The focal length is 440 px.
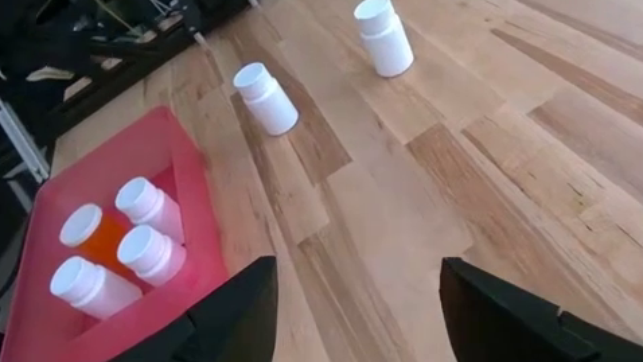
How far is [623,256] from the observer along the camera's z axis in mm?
254

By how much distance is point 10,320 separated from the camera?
376 mm

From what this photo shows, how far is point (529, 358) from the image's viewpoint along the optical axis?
67 mm

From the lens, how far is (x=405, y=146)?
1.263 feet

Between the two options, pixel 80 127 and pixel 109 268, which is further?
pixel 80 127

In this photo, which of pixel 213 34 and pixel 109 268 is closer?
pixel 109 268

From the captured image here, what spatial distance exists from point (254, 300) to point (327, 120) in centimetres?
38.3

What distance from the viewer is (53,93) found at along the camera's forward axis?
0.79 m

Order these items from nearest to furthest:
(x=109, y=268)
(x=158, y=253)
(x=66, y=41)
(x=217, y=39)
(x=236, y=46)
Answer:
1. (x=158, y=253)
2. (x=66, y=41)
3. (x=109, y=268)
4. (x=236, y=46)
5. (x=217, y=39)

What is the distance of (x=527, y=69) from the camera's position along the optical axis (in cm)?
37.6

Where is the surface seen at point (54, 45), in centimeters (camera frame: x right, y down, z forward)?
(-22.1, -11.2, 36.4)

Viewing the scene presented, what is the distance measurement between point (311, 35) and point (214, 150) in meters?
0.20

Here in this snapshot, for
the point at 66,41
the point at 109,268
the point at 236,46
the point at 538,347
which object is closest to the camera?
the point at 538,347

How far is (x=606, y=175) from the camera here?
289 millimetres

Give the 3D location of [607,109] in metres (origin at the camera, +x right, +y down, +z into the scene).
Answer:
(0.208, -0.052, 0.318)

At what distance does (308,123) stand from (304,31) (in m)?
0.19

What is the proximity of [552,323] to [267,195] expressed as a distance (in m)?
0.37

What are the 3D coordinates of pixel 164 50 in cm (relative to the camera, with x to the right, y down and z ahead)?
(-26.3, -21.8, 73.8)

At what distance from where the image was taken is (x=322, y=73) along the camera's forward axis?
20.16 inches

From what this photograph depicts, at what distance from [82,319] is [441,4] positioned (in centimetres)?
50.4

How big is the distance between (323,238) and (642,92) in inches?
10.19

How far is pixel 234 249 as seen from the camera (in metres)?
0.40

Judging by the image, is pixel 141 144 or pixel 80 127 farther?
pixel 80 127
